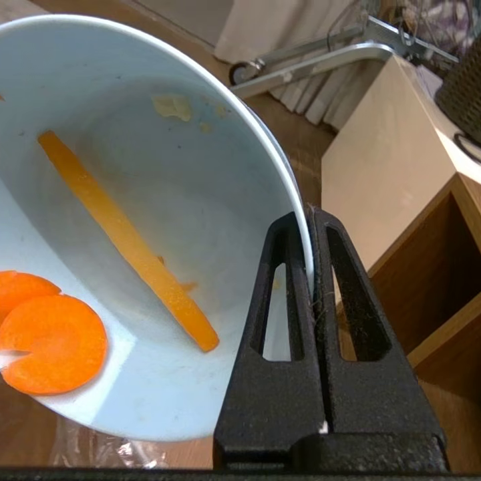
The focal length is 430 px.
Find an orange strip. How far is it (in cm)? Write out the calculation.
Position in the image: (127, 244)
Edges: (42, 133), (214, 348)
Size in pixels = sqrt((214 - 42)^2 + (348 - 133)^2) = 275 px
Actual size ≈ 9.6 cm
Depth = focal length * actual size / size in pixels = 430 * 9.6 / 275 = 15.0 cm
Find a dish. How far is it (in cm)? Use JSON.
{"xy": [95, 153], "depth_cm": 15.4}
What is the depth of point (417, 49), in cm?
94.0
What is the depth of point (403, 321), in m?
0.625
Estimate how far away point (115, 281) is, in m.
0.171
